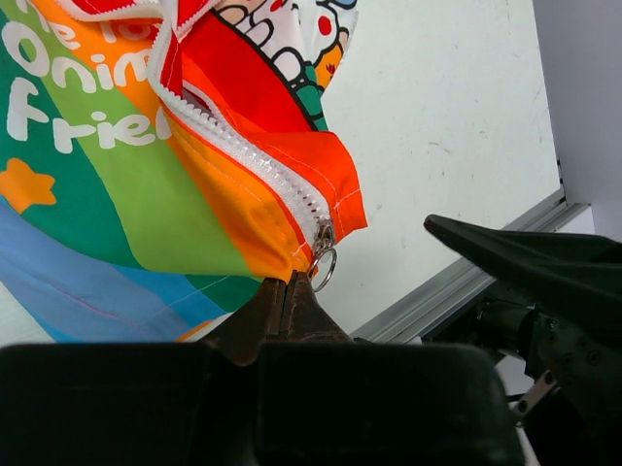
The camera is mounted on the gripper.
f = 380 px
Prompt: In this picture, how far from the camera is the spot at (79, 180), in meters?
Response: That's 0.20 m.

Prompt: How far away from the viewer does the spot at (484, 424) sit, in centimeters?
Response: 3 cm.

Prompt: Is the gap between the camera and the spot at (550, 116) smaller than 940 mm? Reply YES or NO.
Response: YES.

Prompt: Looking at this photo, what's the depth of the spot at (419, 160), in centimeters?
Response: It's roughly 41 cm from the lens.

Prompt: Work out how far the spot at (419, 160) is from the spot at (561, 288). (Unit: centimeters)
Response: About 31 cm.

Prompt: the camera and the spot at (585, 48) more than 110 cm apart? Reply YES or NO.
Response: NO.

